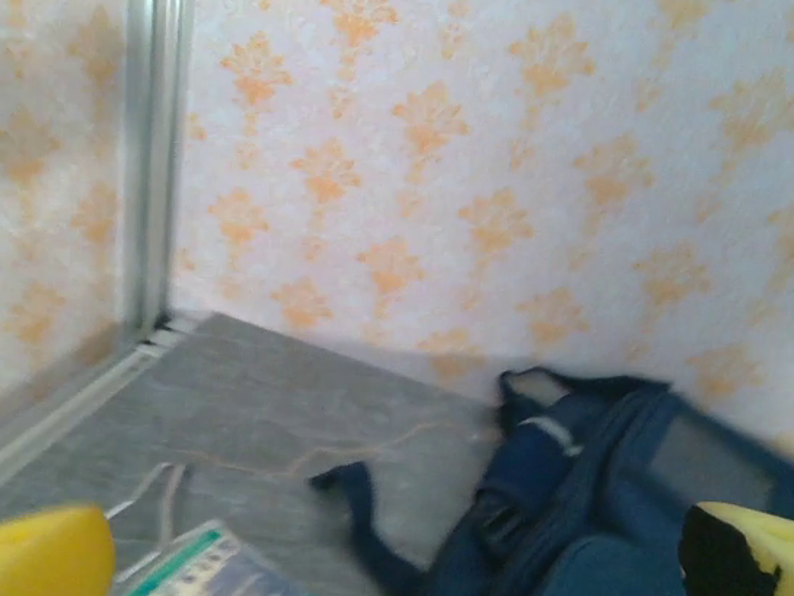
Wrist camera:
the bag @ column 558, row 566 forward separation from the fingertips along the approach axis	13.5 cm
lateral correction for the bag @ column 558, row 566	right
